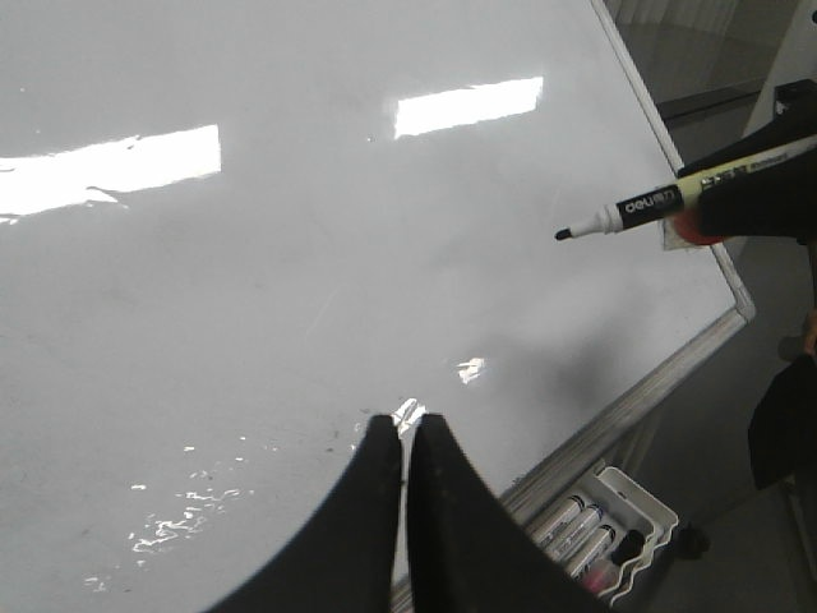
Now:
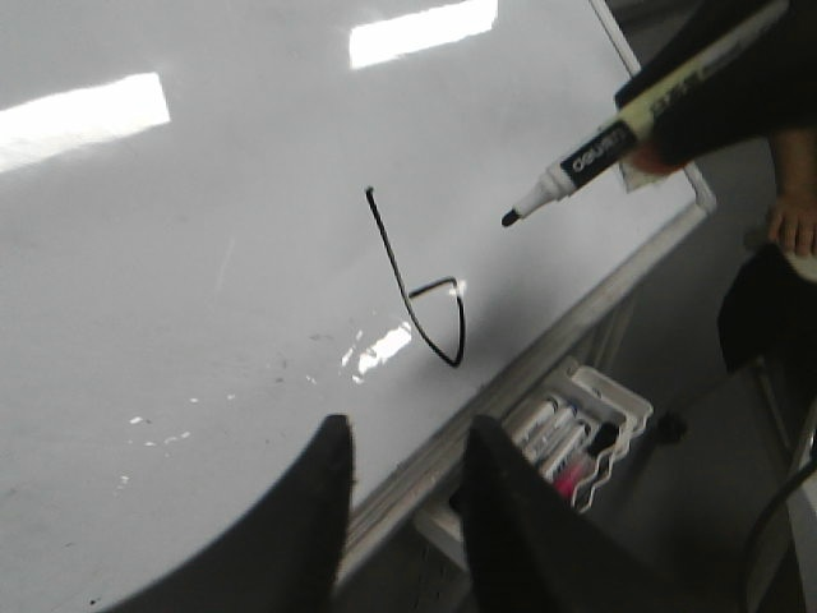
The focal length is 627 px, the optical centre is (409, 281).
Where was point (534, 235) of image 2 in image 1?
[577, 325]
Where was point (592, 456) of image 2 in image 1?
[616, 565]
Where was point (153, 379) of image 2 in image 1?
[218, 436]
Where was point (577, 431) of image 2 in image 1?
[602, 535]
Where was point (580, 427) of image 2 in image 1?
[605, 531]
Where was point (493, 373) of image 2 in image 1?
[531, 464]
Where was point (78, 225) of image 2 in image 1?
[170, 285]
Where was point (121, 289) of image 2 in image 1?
[200, 347]
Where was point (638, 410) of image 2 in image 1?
[664, 520]
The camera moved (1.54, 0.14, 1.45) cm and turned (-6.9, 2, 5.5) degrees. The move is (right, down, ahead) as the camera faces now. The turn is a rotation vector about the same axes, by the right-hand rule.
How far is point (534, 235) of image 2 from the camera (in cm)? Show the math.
In image 1: (577, 325)
Lens distortion: small
Without the rotation = (577, 325) rotated by (6.9, -2, -5.5) degrees = (554, 234)
Shift in x = 554 - 534 = 20 px
Pixels from centre = 554 - 409 = 145 px
Depth = (focal length · move right - pixels from centre · move ahead) / shift = (627 · 1.54 - 145 · 1.45) / 20 = (965.58 - 210.25) / 20 = 755.33 / 20 = 37.8 cm
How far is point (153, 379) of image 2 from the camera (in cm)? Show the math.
In image 1: (218, 436)
Lens distortion: small
Without the rotation = (218, 436) rotated by (6.9, -2, -5.5) degrees = (211, 377)
Shift in x = 211 - 153 = 58 px
Pixels from centre = 211 - 409 = -198 px
Depth = (focal length · move right - pixels from centre · move ahead) / shift = (627 · 1.54 - (-198) · 1.45) / 58 = (965.58 - (-287.1)) / 58 = 1252.68 / 58 = 21.6 cm
